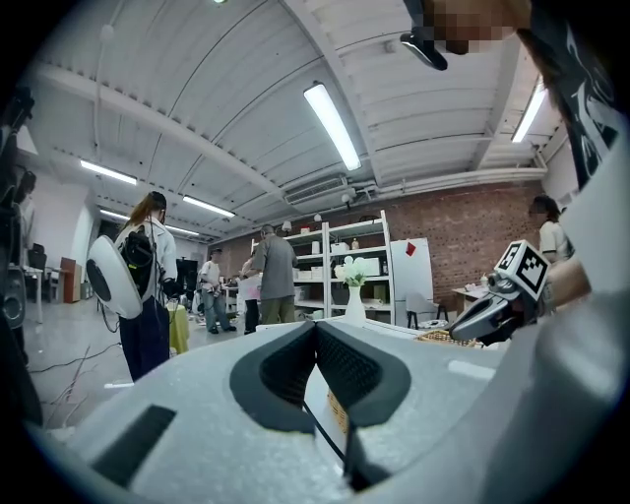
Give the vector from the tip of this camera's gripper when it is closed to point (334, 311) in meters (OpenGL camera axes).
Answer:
(0.323, -1.075, -2.430)

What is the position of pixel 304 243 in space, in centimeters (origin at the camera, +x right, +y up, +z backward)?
(-25.6, 12.3, -340.8)

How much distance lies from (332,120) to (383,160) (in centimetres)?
145.0

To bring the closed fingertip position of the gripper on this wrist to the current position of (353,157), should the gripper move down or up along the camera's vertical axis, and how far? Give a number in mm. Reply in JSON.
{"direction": "up", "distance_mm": 1249}

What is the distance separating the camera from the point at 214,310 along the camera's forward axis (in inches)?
94.16

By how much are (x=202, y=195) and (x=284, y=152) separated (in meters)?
2.461

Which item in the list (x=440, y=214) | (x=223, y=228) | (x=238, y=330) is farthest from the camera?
(x=223, y=228)

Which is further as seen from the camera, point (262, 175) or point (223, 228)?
point (223, 228)

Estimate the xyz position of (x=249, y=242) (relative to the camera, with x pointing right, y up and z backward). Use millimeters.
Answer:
(-2251, 214, -4804)

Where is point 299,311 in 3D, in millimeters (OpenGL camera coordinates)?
(-290, -1137, -2563)

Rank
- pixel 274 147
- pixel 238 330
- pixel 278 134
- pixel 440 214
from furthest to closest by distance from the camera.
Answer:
1. pixel 238 330
2. pixel 440 214
3. pixel 274 147
4. pixel 278 134

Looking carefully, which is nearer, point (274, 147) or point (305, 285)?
point (274, 147)

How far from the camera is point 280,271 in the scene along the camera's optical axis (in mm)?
1645

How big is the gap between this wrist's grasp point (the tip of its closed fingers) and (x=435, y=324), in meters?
1.970

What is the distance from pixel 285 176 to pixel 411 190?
2418mm

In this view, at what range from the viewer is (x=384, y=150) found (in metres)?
1.999

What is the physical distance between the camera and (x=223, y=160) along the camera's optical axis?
1.918 meters

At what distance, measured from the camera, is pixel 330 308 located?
7.447 feet

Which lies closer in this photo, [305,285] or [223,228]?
[305,285]

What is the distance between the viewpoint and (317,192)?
9.213 feet

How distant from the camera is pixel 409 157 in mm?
2069

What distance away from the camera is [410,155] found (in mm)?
2025

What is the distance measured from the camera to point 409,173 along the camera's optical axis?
2486 millimetres

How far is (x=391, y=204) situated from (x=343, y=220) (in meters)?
1.080

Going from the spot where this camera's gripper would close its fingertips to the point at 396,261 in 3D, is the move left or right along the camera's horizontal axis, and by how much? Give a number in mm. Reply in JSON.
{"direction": "right", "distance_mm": 1148}

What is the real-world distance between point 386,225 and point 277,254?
5.310 ft

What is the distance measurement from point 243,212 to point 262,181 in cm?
182.7
